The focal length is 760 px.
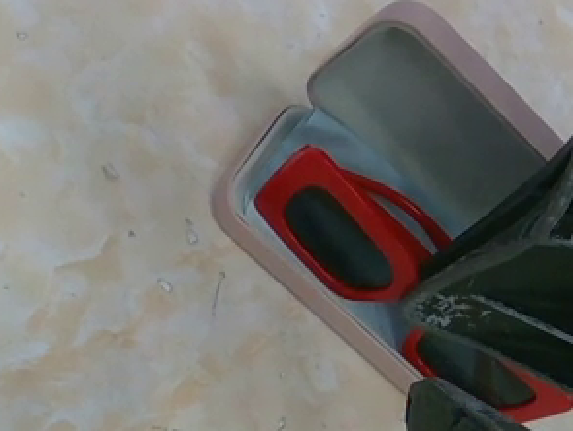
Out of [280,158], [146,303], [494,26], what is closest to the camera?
[146,303]

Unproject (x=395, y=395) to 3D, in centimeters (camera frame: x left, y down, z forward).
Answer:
(-4.5, 7.5, 31.9)

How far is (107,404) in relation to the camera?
9.78 inches

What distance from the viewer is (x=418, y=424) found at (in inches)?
5.69

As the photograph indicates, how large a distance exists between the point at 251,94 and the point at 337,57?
48 millimetres

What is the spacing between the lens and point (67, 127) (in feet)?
0.919

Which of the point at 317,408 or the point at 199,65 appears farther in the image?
the point at 199,65

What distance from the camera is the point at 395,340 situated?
1.066 ft

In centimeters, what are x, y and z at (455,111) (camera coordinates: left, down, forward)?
(-6.1, -3.7, 29.4)

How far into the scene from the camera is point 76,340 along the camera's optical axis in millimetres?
251

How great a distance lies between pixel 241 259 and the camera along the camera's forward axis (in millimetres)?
301

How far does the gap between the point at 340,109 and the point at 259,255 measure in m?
0.070

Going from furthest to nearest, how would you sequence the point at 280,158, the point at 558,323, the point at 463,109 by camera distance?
1. the point at 280,158
2. the point at 463,109
3. the point at 558,323

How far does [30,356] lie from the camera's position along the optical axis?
0.240 m

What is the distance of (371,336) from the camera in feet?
1.035

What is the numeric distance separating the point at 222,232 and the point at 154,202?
0.030 metres

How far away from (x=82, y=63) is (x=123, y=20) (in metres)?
0.030

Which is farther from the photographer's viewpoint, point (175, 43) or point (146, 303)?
point (175, 43)

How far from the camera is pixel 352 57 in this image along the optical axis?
30.1cm

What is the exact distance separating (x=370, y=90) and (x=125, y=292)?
0.123 m

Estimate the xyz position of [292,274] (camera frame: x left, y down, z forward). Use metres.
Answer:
(-0.002, 0.024, 0.306)

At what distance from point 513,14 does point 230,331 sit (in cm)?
28.5

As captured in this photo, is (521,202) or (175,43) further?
(175,43)
